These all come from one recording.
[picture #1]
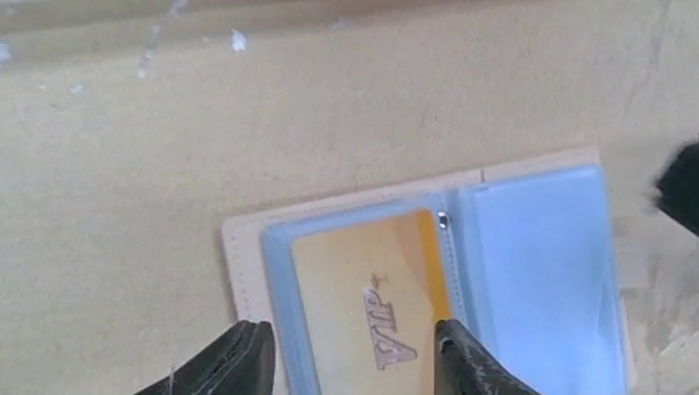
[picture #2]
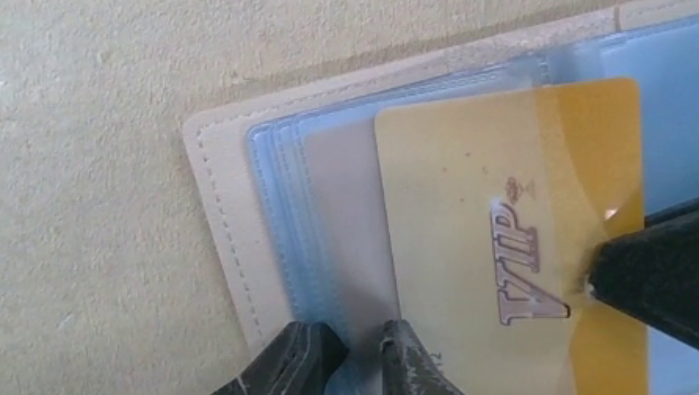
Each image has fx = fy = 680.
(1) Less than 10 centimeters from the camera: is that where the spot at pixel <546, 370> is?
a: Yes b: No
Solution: b
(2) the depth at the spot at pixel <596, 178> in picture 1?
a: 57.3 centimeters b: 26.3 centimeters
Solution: b
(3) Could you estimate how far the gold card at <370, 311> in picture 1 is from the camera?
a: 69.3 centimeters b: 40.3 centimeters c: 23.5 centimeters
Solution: c
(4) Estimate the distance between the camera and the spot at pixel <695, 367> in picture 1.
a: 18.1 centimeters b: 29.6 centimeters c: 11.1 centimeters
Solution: b
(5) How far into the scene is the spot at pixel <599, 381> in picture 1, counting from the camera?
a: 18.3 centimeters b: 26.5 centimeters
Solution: b
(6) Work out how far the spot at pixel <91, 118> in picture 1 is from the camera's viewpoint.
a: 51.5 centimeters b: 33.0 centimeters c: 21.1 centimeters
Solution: c
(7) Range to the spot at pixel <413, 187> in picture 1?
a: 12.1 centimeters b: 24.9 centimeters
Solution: b
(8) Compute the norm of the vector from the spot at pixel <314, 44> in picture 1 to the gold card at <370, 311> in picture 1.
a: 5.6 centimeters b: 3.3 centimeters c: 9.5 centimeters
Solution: c
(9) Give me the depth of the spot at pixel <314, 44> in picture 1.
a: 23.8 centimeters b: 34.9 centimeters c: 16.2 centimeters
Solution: a
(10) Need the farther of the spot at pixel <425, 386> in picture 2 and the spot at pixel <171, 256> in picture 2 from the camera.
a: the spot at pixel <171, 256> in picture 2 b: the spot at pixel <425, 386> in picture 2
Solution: a
